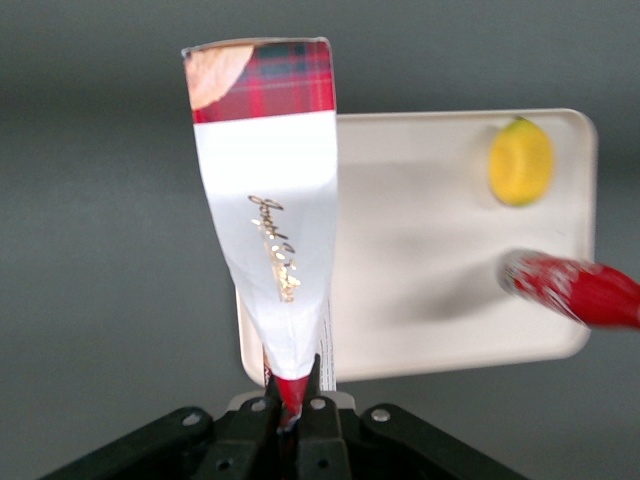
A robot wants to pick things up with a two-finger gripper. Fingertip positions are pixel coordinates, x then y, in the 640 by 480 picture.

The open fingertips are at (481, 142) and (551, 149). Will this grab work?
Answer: Yes

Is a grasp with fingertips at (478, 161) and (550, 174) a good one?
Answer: Yes

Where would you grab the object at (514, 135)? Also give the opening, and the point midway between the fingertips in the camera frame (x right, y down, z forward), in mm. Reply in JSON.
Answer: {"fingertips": [[475, 178], [547, 197]], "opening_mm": 84, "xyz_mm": [196, -59, 400]}

